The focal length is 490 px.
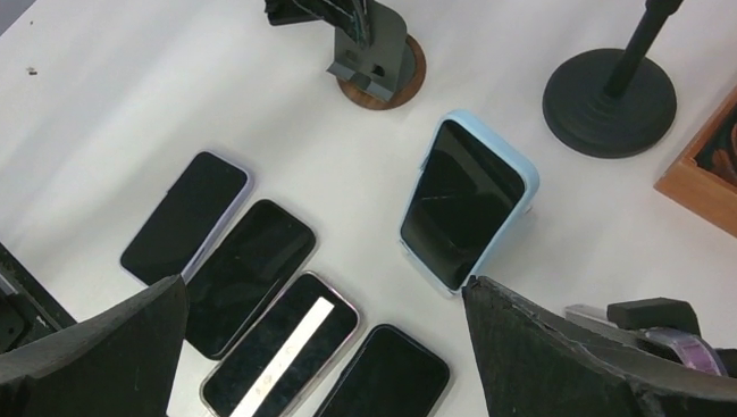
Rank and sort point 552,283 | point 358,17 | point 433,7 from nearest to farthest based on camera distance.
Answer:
1. point 358,17
2. point 552,283
3. point 433,7

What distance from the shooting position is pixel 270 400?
1.332 ft

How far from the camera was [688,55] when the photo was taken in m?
0.494

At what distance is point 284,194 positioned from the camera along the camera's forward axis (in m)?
0.486

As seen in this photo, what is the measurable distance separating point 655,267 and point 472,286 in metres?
0.348

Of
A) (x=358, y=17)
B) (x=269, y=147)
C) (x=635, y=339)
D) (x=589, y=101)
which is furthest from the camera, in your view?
(x=269, y=147)

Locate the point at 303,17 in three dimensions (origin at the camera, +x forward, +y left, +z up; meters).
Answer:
(0.564, 0.075, 0.217)

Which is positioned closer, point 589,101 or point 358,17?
point 358,17

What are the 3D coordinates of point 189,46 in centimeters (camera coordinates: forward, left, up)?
(57.5, 21.4, 19.3)

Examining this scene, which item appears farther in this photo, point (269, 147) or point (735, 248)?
point (269, 147)

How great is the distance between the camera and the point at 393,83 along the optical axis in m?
0.472

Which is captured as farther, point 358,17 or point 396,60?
point 396,60

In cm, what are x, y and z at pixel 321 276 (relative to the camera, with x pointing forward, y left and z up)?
(45.0, 4.4, -6.3)

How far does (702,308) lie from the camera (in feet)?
1.336

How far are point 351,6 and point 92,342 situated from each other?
1.166 ft

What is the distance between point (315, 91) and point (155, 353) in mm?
444

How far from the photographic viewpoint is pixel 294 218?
0.467 m

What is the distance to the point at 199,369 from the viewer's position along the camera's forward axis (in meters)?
0.429

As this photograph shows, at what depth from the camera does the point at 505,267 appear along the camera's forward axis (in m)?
0.436

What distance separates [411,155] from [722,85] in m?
0.289

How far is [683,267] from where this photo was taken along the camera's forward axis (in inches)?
16.56

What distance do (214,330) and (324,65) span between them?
11.88 inches

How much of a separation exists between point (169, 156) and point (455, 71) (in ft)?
1.036
